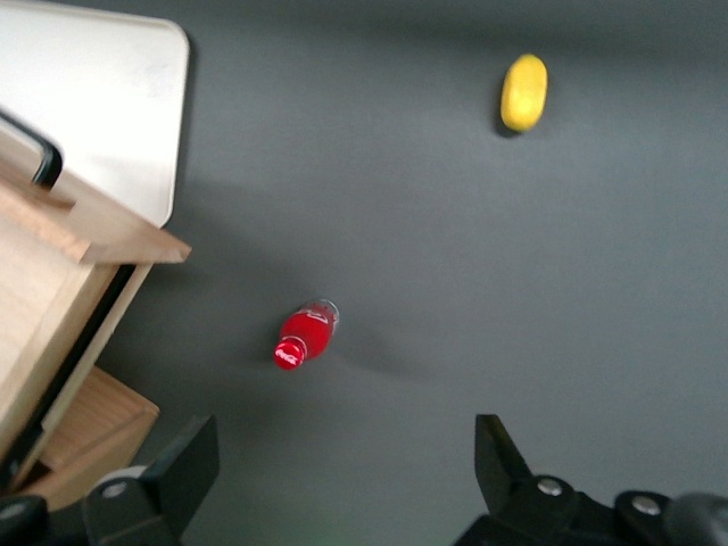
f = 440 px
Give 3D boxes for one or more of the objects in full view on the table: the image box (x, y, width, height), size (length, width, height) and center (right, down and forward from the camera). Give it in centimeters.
1. red bottle: [274, 299, 65, 71], [4.8, 4.2, 18.8], [-5.7, 5.9, 49.6] cm

